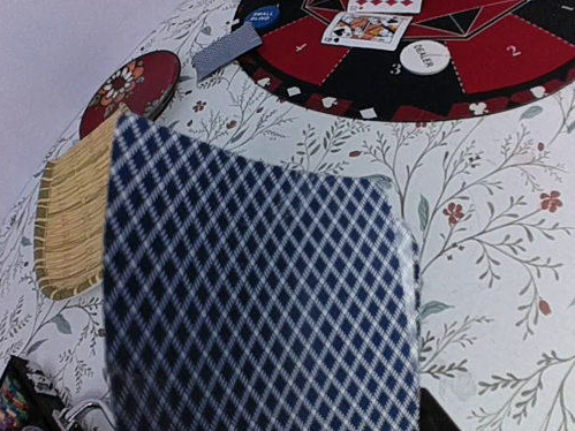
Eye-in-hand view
depth offset the white dealer button @ 425,57 relative to the card deck @ 263,329 (centimetres)	26.5
depth offset the face-down card @ 228,51 relative to the spot at pixel 478,74 (centimetres)	12.6
depth offset the woven tray @ 72,218 relative to the black case @ 37,398 (centimetres)	11.2
depth offset the spot at pixel 151,73 relative to the spot at pixel 478,212 (centimetres)	21.8
depth offset the red dish @ 129,91 relative to the spot at pixel 557,311 (centimetres)	26.9
camera-to-blue chip @ 263,16 distance (centimetres)	44.5
distance from camera to the spot at pixel 323,188 (centimetres)	7.4
